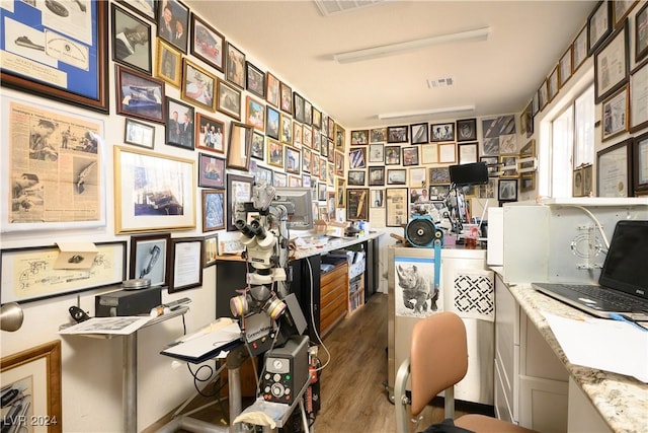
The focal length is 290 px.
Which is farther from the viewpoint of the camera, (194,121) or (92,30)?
(194,121)

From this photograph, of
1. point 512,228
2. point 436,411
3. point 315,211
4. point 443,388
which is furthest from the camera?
point 315,211

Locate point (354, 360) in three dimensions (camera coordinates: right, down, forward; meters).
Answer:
(0.28, 1.28, 2.63)

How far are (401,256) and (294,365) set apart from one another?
1024 mm

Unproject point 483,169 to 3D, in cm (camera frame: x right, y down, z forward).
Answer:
(191, -56, 352)

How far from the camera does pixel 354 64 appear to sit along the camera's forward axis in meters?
2.83

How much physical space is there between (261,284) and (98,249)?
0.87 m

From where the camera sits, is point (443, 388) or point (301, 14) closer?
point (443, 388)

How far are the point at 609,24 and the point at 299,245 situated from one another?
2717 millimetres

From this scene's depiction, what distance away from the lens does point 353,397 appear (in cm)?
210

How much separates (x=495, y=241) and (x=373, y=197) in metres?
3.27

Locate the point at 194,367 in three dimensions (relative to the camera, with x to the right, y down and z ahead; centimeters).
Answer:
(-91, 107, 208)

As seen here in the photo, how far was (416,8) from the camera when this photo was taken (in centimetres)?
204

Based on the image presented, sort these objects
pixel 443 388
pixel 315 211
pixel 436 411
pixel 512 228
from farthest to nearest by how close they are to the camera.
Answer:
pixel 315 211 → pixel 436 411 → pixel 512 228 → pixel 443 388

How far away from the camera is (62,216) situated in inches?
53.6

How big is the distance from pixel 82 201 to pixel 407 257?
187 cm

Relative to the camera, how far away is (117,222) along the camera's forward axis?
62.5 inches

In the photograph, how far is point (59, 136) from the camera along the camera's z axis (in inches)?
53.4

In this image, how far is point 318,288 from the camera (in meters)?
2.77

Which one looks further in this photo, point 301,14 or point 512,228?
point 301,14

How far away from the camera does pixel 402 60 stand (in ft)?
9.04

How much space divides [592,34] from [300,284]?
2.82 m

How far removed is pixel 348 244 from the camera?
3.31m
